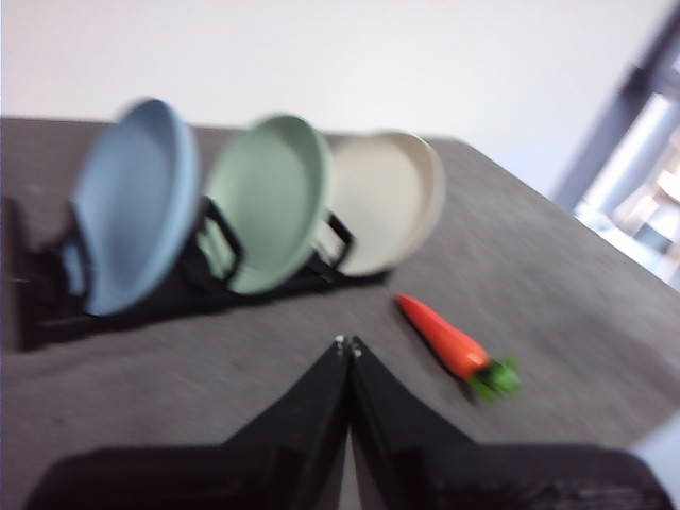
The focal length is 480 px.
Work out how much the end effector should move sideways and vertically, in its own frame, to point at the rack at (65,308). left 24.5 centimetres, down 11.8 centimetres
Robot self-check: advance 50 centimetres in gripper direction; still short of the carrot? no
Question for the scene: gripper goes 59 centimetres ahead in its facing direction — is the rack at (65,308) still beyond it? no
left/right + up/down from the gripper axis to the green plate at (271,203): left 8.8 centimetres, down 6.5 centimetres
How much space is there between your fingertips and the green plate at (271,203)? 43.7 centimetres
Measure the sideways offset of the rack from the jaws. left 24.5 centimetres
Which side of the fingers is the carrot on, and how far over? right 11.9 centimetres
